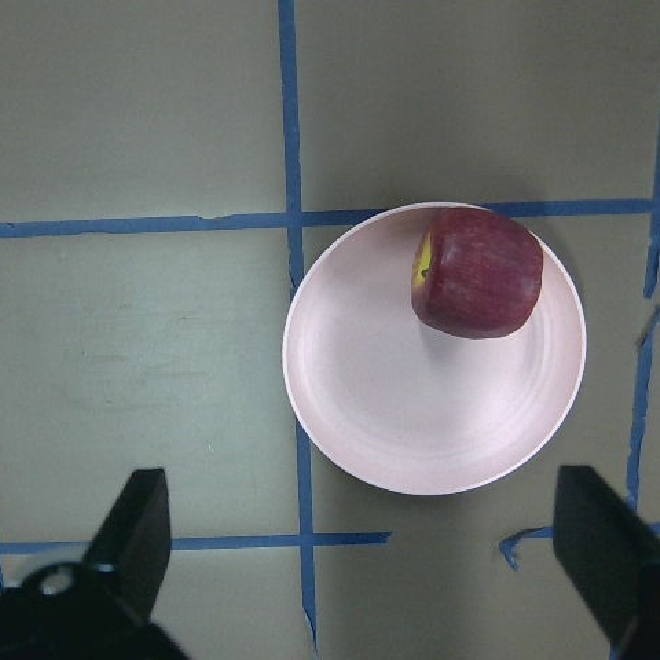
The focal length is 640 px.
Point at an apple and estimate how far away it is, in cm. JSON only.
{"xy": [477, 267], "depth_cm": 35.4}
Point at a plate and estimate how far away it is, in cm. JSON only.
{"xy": [422, 411], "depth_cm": 45.3}
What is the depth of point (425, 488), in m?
0.447
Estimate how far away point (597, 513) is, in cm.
12.2
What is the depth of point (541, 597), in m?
0.494
